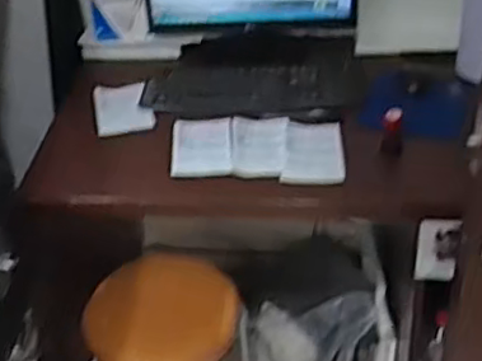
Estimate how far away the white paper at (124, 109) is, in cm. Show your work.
Edge pixels: (95, 123), (155, 116)
Actual size ≈ 12.3 cm
Size in pixels = √((155 - 95)² + (123 - 116)²) = 60 px
Focal length ≈ 770 px
Depth = focal length · actual size / size in pixels = 770 · 12.3 / 60 = 157.8 cm
